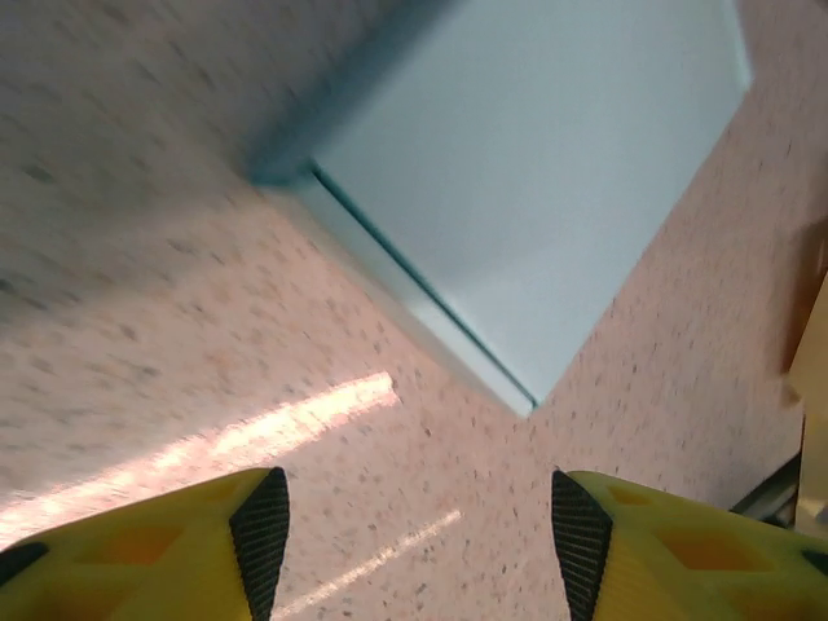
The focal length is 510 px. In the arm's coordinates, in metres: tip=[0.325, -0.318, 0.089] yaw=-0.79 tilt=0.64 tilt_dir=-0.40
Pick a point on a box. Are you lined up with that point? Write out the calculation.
Box: pixel (544, 168)
Going straight down, the gripper lands at: (281, 371)
Offset right in the picture: about 0.065 m
Offset up in the picture: about 0.060 m
Picture right, in the arm's axes = (cos(yaw), sin(yaw)) = (cos(-0.79), sin(-0.79)) = (0.704, -0.710)
Picture up, in the arm's axes = (-sin(yaw), cos(yaw)) = (0.710, 0.704)
Move = offset right * picture right + offset up * picture up = 0.065 * (0.704, -0.710) + 0.060 * (0.710, 0.704) = (0.088, -0.004) m
Goal = tip + move = (0.325, -0.318) + (0.088, -0.004) = (0.413, -0.322) m
Length of the move = sqrt(0.088^2 + (-0.004)^2) = 0.088 m
Lined up (within 0.02 m)? 0.088 >= 0.02, so no
